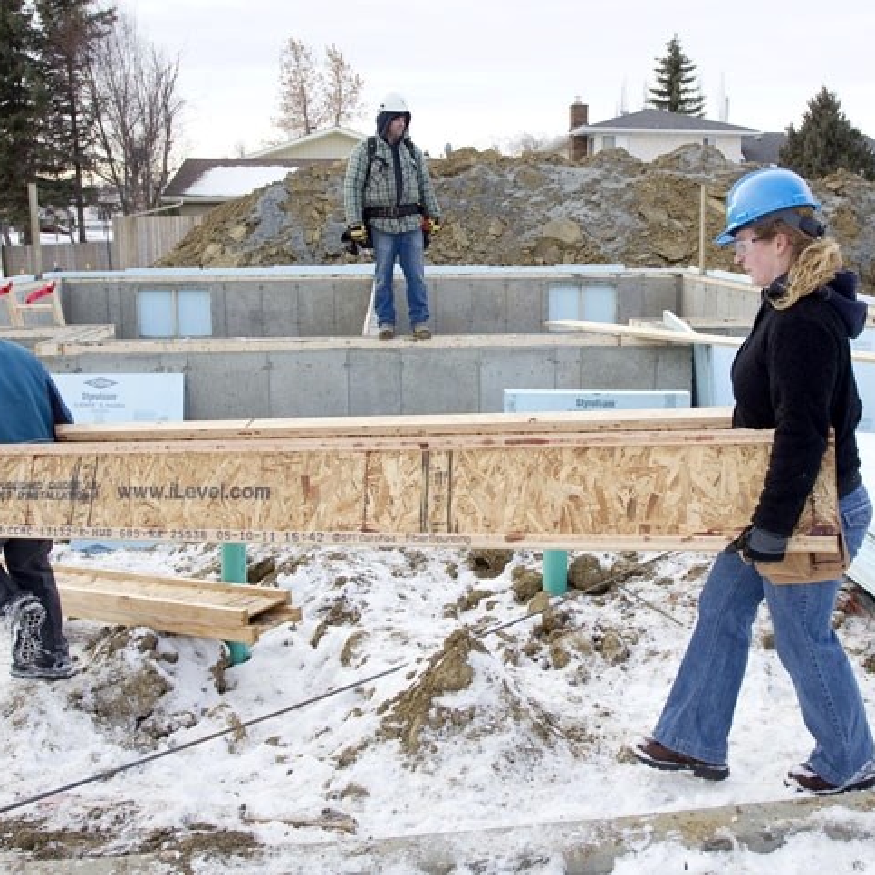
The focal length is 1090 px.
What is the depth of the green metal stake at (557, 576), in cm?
561.3
